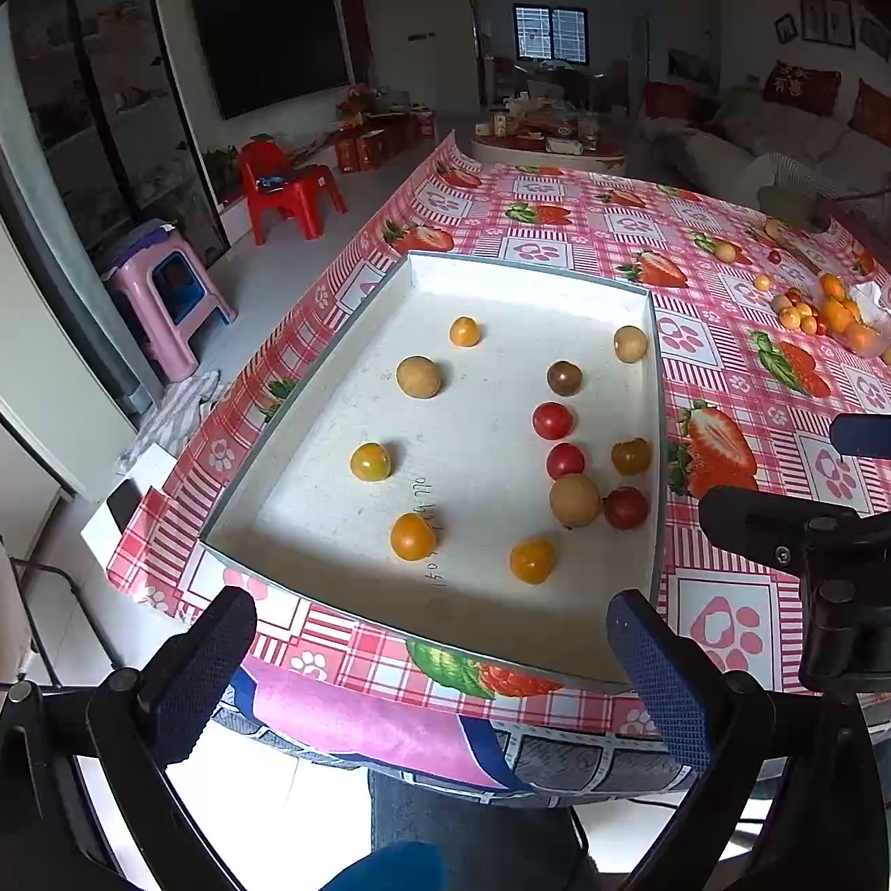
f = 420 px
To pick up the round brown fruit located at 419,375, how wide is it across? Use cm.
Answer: 2.8 centimeters
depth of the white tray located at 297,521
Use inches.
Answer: 8.8 inches
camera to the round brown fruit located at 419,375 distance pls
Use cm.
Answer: 25.2 centimeters
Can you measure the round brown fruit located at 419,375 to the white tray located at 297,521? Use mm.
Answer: 111 millimeters
